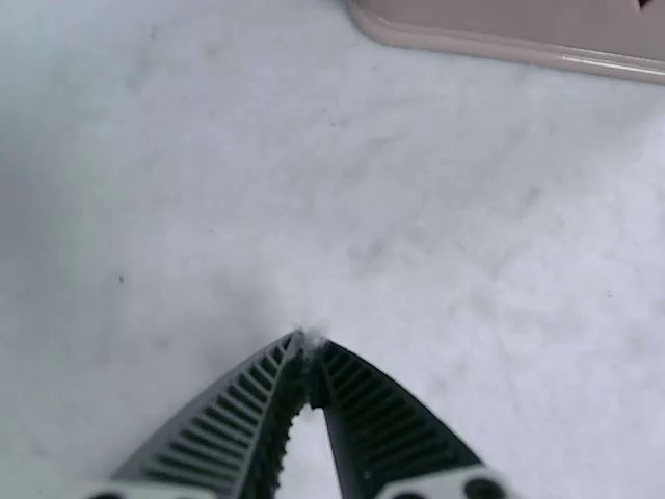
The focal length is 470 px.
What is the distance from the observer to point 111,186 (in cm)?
13.9

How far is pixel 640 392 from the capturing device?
0.136 metres

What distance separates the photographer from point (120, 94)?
145mm

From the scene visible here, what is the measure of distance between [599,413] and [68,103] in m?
0.182

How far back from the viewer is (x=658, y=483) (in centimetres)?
13.2

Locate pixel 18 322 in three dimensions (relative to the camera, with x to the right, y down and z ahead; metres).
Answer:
(-0.087, 0.021, 0.131)

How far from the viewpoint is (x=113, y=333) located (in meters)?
0.132

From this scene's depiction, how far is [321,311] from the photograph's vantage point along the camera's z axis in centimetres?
13.6

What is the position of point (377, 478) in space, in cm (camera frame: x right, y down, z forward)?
(0.8, 3.9, 8.0)

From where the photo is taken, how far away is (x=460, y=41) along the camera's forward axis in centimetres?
14.9

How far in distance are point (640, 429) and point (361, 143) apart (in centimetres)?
11.6

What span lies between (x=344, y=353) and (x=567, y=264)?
77 mm

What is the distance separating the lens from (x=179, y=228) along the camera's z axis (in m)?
0.138

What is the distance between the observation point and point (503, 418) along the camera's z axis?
133 mm

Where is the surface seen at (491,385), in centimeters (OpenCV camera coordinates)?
(4.6, 3.9, 13.4)

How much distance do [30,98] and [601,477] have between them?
0.657 feet

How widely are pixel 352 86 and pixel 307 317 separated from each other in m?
0.074
